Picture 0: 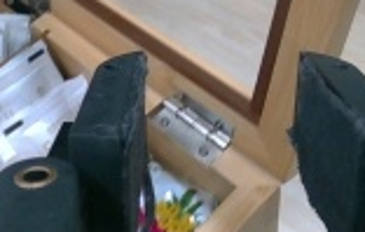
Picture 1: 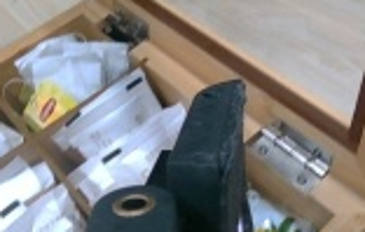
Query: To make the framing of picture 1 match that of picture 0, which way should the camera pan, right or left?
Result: right
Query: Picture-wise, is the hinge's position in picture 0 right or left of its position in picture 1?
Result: left
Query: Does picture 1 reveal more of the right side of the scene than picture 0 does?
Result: no
